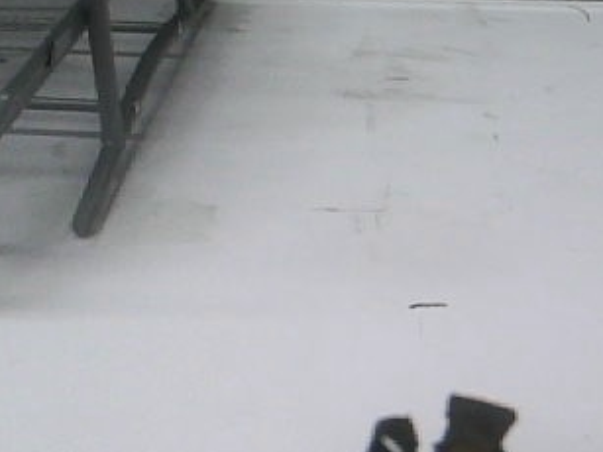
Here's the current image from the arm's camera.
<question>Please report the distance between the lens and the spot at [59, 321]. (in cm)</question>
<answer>39.0 cm.</answer>
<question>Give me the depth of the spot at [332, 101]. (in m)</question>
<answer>0.541 m.</answer>
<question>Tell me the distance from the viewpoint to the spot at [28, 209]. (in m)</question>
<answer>0.458 m.</answer>
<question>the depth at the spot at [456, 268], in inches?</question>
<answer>16.0 in.</answer>
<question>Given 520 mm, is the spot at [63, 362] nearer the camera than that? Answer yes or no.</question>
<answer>Yes.</answer>
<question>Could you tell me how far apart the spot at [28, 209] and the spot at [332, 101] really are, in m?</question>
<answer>0.174 m.</answer>
